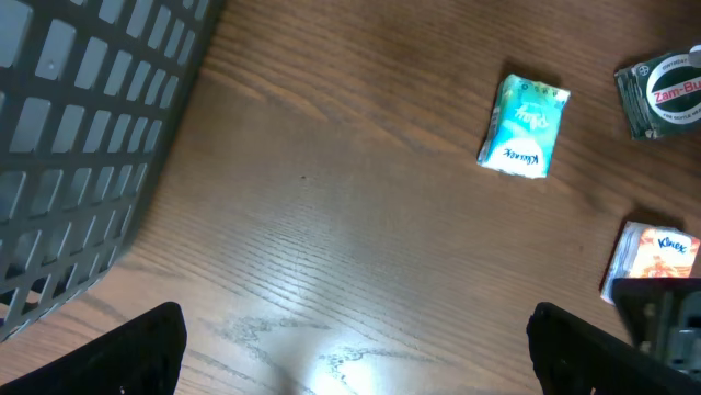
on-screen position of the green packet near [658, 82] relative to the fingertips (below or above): Above.
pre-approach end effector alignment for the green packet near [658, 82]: Right by 9.8 inches; up by 1.2 inches.
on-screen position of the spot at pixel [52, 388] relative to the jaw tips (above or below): Below.
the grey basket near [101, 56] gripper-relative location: Left by 5.1 inches; up by 2.3 inches; forward by 4.9 inches.
